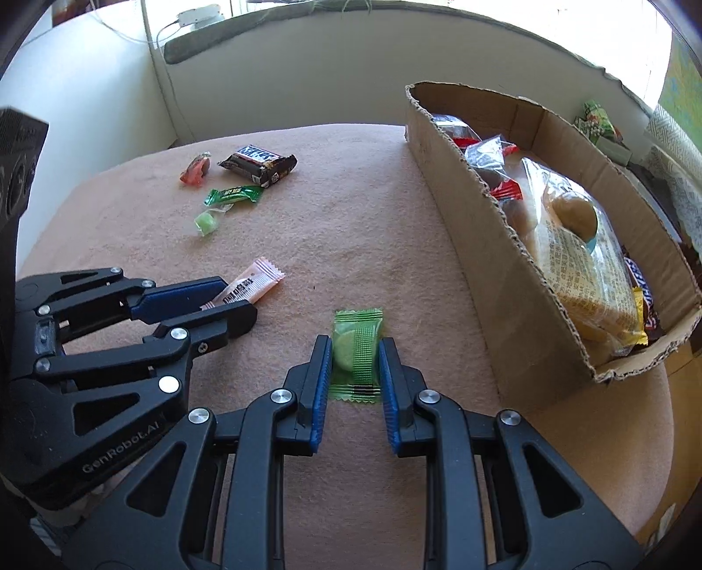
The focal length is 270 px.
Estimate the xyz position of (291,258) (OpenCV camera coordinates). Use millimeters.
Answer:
(-36, -11, 157)

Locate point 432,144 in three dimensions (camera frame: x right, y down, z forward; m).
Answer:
(0.048, -0.080, 0.144)

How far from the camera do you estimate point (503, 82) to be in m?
0.460

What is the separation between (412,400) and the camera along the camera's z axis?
77 mm

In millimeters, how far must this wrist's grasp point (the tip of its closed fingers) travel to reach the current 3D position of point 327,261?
55

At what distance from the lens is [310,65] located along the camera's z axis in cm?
47.7

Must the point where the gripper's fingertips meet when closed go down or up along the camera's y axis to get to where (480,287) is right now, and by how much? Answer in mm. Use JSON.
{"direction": "up", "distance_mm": 31}

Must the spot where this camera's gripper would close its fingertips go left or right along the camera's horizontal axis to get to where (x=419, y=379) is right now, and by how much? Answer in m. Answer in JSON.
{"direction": "right", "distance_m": 0.023}

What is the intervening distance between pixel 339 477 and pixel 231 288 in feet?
0.365

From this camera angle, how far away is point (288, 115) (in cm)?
58.3

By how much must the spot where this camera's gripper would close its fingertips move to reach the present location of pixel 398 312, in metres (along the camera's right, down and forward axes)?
(0.022, -0.018, 0.006)

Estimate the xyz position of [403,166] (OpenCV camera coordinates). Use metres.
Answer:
(0.043, -0.093, 0.211)

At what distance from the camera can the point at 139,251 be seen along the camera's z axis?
171mm

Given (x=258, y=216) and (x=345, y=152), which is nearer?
(x=258, y=216)

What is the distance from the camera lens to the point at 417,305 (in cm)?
13.7

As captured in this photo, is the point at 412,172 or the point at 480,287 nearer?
the point at 480,287

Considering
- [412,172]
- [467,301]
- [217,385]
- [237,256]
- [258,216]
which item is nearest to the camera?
[217,385]

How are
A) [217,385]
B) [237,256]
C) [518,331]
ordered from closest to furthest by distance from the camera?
[518,331] < [217,385] < [237,256]

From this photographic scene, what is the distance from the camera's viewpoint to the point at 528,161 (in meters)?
0.137

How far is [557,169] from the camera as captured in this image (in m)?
0.202

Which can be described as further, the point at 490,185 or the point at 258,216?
the point at 258,216

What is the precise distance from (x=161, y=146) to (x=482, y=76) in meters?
0.876

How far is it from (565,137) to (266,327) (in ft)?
1.014

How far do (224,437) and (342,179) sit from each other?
189 millimetres

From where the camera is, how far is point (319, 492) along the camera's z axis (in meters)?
0.084

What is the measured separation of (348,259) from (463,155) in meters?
0.085

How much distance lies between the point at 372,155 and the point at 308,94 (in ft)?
1.556
